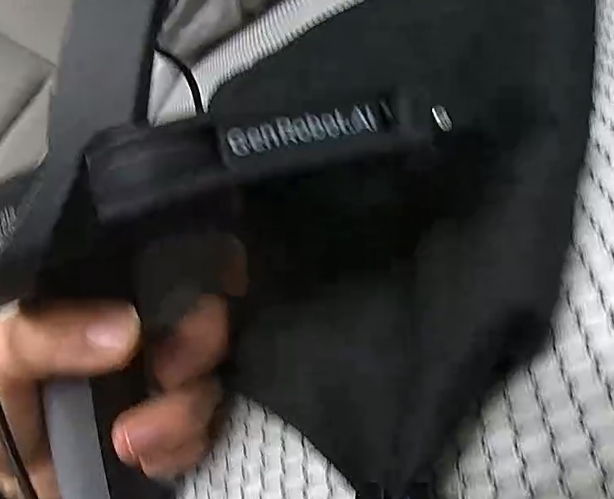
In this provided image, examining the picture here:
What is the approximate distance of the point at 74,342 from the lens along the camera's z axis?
149mm

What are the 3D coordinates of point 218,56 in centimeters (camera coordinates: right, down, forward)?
(-14.5, -31.3, 77.3)

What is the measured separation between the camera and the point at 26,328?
0.148 m

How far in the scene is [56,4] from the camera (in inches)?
47.81

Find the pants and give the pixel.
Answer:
(431, 238)

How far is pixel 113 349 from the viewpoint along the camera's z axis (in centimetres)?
15.1

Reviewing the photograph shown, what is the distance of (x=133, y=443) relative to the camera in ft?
0.553

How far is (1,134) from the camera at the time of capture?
1.111m

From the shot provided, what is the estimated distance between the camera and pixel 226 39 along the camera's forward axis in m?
0.801

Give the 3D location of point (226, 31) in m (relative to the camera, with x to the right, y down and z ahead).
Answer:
(-0.139, -0.364, 0.787)

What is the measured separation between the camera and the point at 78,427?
0.165 m
